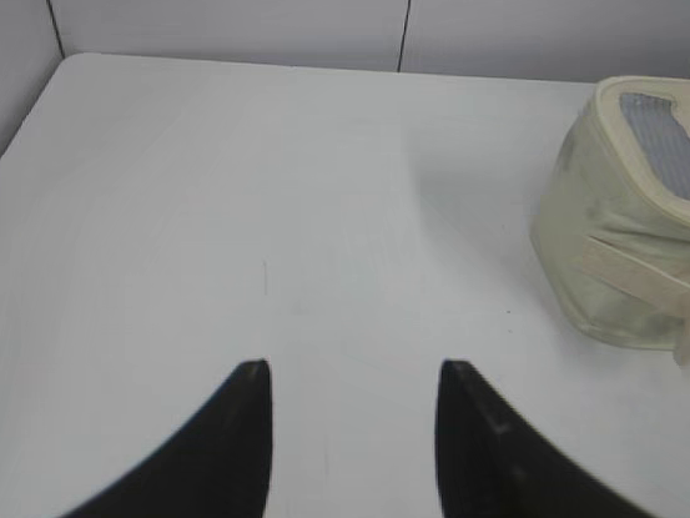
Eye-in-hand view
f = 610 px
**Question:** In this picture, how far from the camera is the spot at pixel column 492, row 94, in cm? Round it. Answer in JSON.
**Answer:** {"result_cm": 69}

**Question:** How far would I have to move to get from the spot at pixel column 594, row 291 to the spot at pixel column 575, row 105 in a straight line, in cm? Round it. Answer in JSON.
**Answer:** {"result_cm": 33}

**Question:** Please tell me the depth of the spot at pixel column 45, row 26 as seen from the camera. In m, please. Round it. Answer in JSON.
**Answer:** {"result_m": 0.67}

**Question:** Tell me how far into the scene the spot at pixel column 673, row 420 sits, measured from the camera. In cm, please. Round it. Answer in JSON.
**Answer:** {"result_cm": 42}

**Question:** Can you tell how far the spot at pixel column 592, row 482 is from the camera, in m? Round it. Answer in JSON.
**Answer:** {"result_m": 0.08}

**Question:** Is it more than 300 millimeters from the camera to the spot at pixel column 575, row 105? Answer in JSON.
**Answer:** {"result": true}

